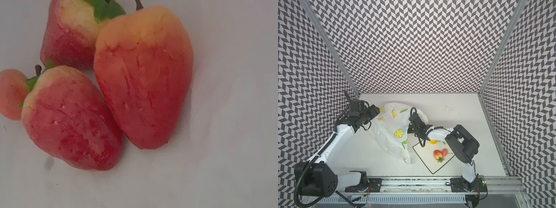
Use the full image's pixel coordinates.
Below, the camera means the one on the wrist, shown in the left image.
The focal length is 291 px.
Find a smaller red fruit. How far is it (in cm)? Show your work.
Location: (8, 93)
Opposite edges: (1, 114), (15, 69)
Apparent size = sqrt((15 - 1)^2 + (114 - 69)^2) = 47 px
Physical size: about 3.7 cm
Distance = focal length * physical size / apparent size = 291 * 3.7 / 47 = 22.9 cm
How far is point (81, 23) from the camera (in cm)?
19.0
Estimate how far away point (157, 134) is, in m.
0.164
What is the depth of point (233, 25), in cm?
16.2
